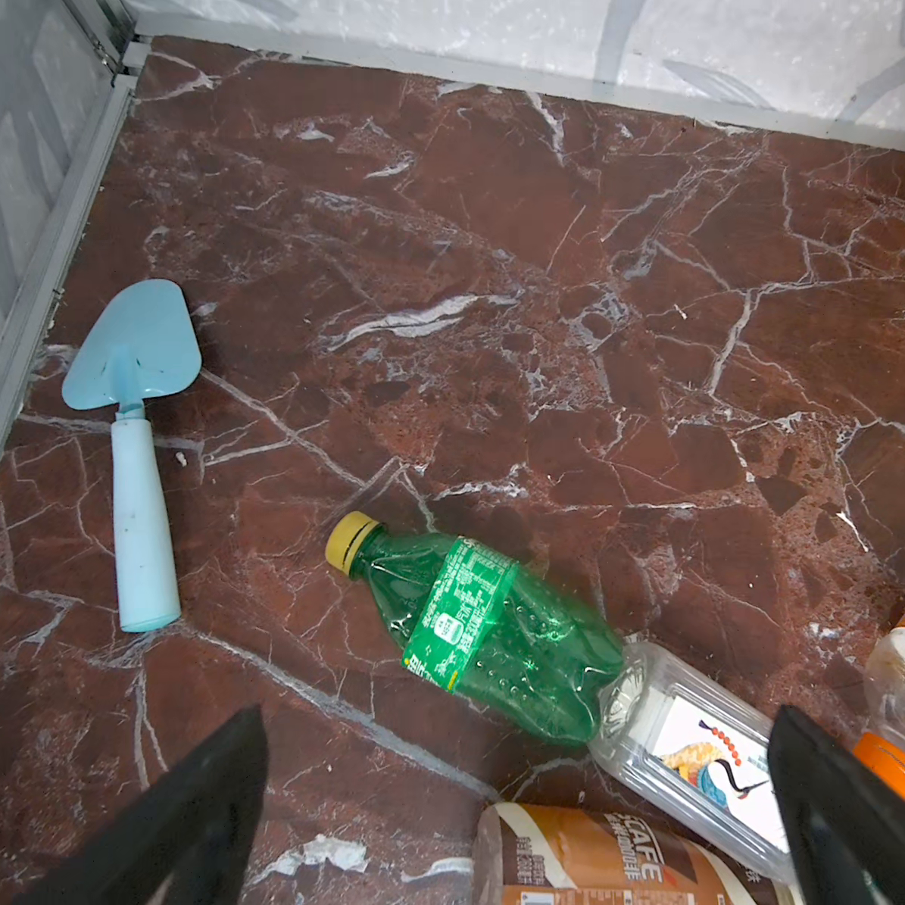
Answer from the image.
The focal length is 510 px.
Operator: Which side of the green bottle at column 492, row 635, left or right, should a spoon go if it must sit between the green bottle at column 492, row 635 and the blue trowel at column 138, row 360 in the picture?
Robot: left
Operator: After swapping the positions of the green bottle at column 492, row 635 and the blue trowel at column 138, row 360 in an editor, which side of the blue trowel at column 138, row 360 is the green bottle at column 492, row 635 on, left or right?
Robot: left
